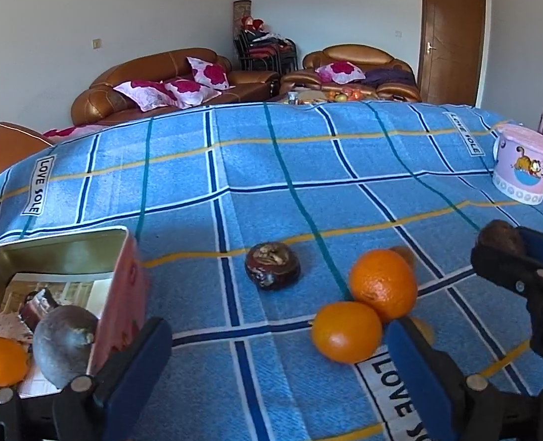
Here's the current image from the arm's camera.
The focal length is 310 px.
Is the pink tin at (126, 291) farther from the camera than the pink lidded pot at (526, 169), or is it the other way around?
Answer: That's the pink lidded pot.
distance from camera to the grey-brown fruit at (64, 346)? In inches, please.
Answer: Maybe 4.6 in.
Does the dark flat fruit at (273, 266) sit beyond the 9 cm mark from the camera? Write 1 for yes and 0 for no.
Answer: 1
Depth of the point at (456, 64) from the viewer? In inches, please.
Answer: Maybe 125.9 in.
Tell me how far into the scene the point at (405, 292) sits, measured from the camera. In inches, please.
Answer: About 6.3 in.
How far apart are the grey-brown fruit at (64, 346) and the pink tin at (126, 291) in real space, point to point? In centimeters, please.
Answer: Around 5.5 cm, point to point.
